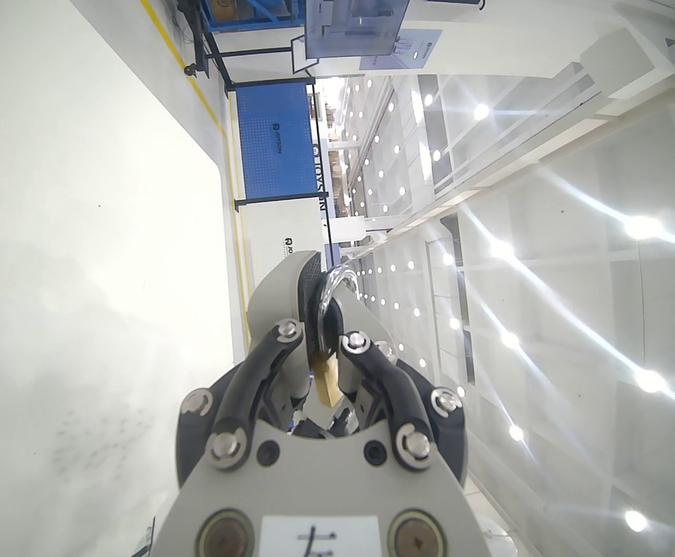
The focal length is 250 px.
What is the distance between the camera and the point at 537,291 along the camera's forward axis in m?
6.358

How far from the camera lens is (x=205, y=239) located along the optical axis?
545 millimetres

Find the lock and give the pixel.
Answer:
(328, 383)

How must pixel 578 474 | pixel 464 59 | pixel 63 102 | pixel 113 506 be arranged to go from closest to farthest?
pixel 63 102 → pixel 113 506 → pixel 464 59 → pixel 578 474

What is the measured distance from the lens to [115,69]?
28.2 cm

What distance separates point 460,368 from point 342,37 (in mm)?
8988

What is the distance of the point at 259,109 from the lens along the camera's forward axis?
3.063 m

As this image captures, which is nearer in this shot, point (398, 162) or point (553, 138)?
point (553, 138)

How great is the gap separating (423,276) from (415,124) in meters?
5.177

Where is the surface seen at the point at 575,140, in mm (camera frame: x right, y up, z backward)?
(5200, 2909, -4878)

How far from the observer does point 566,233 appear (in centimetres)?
577.1

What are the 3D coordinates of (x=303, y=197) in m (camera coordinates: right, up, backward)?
(-0.311, 1.002, -3.108)

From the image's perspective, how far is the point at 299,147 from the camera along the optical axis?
3.082 meters

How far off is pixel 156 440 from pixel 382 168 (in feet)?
36.712

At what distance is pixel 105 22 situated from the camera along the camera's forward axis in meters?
1.058

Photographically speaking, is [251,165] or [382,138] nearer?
[251,165]

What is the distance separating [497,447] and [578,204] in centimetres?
698.8

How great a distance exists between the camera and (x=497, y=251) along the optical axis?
23.527ft
